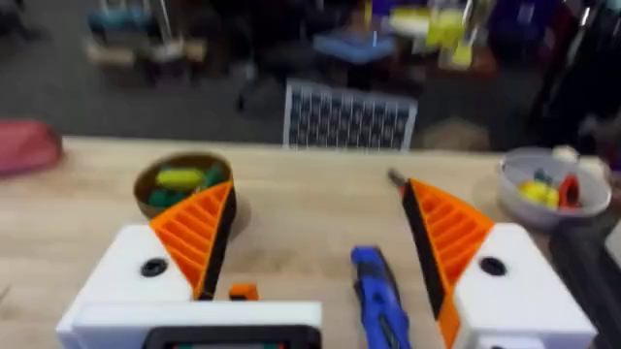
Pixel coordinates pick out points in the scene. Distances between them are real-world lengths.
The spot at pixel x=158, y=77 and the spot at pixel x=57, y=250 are 3.05 metres apart.
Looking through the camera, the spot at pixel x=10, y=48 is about 4.03 metres away.
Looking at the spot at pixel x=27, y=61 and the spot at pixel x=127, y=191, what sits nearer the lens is the spot at pixel x=127, y=191.
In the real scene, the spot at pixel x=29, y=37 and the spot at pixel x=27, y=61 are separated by 0.92 metres, point to point.
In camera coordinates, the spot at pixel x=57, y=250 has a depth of 0.54 metres.
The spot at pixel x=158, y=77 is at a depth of 3.23 metres.
